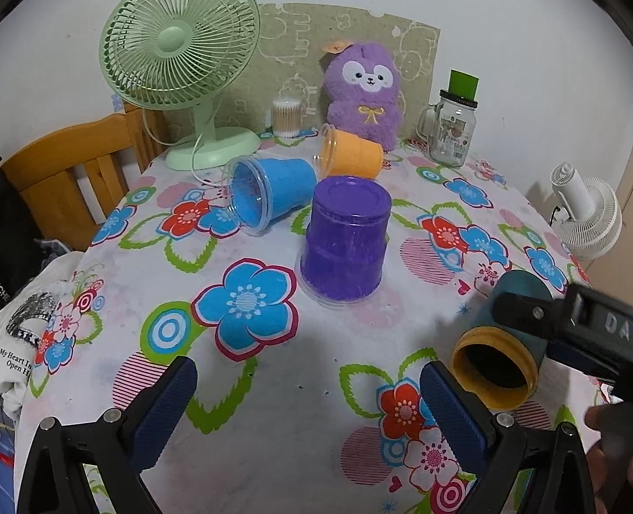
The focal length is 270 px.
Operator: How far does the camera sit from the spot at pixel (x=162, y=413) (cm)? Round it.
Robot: 7cm
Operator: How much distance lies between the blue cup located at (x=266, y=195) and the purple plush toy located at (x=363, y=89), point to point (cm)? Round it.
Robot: 31cm
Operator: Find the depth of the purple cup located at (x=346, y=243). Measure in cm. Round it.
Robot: 17cm
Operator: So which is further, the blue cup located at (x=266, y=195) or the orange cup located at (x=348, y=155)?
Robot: the orange cup
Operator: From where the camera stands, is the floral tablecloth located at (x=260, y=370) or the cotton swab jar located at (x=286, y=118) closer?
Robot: the floral tablecloth
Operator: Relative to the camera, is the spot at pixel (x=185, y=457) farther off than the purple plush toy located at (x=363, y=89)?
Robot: no
